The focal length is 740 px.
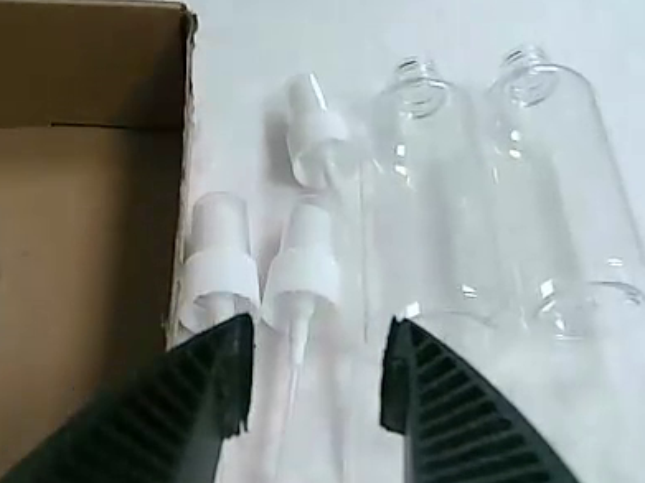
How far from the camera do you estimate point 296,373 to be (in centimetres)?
24.3

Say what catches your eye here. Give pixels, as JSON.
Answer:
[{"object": "box wall", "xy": [178, 135]}]

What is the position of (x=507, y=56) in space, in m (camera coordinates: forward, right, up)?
(0.364, 0.090, 0.090)

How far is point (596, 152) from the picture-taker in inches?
12.80

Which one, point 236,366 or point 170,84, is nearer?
point 236,366

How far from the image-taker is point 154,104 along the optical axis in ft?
0.97

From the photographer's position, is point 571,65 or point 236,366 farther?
point 571,65

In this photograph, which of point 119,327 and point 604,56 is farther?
point 604,56

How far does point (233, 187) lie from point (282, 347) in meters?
0.08

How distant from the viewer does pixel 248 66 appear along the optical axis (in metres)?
0.34

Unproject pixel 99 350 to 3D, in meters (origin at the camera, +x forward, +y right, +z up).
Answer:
(0.245, -0.074, -0.036)

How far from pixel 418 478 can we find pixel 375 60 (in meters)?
0.29

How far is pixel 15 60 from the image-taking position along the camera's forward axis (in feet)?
0.90

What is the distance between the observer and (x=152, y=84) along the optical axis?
11.34 inches

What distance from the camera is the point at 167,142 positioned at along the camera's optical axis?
1.005 feet

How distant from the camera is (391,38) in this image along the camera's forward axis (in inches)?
14.52

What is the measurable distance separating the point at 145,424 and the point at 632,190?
25.7 cm

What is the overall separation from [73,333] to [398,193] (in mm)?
136
